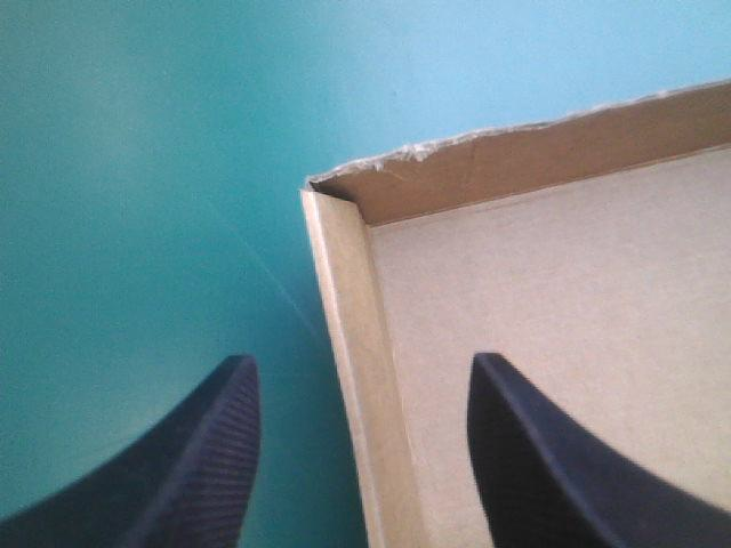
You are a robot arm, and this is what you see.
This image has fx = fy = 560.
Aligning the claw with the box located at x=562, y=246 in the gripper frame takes 94 mm right and 22 mm down.
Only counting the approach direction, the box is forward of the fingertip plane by 147 mm.
